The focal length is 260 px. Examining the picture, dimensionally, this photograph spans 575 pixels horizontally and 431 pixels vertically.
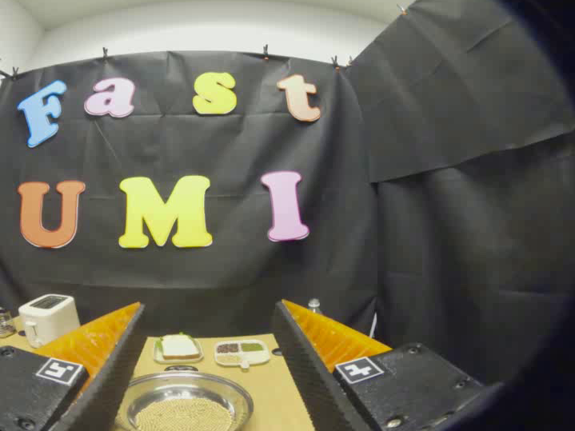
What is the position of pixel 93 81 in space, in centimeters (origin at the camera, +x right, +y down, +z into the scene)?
(-83.6, -72.3, 78.1)

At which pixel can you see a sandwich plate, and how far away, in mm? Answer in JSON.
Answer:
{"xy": [177, 347], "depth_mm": 610}

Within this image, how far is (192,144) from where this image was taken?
97.1cm

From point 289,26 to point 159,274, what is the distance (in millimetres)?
2201

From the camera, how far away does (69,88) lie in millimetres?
723

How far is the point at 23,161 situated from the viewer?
0.60 m

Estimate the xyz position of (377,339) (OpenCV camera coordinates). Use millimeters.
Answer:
(458, 621, 1007)

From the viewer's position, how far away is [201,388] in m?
0.43

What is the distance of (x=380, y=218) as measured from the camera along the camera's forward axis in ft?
3.60

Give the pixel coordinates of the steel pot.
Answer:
(185, 408)

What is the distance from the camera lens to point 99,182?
2.592 ft

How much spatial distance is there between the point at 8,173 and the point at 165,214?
733mm

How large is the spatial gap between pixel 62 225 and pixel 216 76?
1.05 m

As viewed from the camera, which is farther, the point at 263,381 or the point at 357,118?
the point at 357,118

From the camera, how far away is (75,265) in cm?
69.8

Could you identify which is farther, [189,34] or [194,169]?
[189,34]

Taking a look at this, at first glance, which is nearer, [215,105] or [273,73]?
[215,105]

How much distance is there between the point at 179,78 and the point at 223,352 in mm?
1300

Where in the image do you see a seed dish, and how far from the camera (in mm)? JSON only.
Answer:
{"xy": [242, 351], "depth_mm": 668}

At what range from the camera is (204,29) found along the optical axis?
133.0cm
